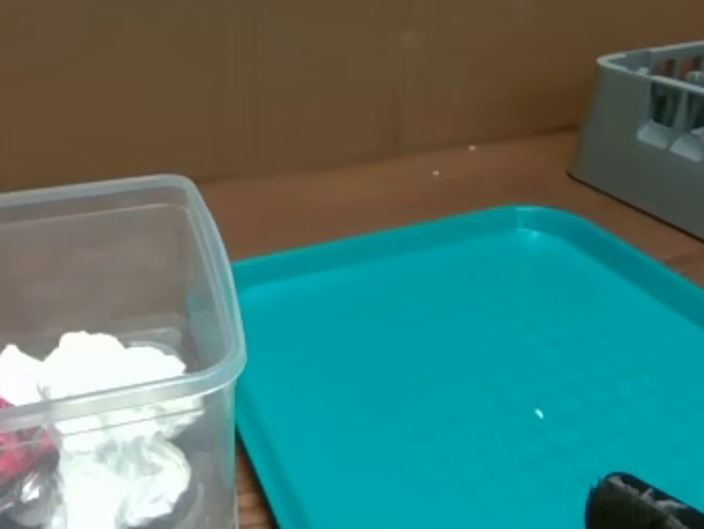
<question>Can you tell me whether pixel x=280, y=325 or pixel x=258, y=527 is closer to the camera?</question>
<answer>pixel x=258, y=527</answer>
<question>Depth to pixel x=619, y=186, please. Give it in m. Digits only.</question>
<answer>0.59</answer>
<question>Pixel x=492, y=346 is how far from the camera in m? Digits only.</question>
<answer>0.40</answer>
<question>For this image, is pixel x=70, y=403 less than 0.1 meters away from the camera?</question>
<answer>No.</answer>
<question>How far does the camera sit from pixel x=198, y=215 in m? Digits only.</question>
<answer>0.32</answer>
